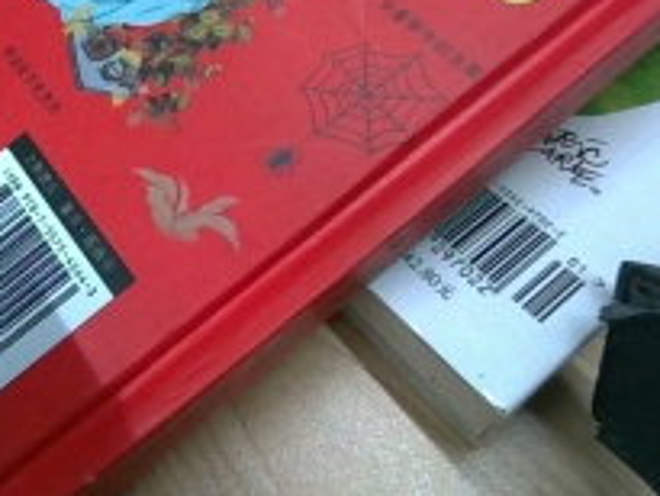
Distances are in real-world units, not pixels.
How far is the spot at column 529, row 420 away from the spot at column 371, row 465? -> Approximately 0.026 meters.
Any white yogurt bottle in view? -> No.
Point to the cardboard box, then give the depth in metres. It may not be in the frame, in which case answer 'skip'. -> skip
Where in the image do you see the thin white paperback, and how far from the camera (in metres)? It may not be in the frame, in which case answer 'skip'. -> column 645, row 146, 0.125 meters
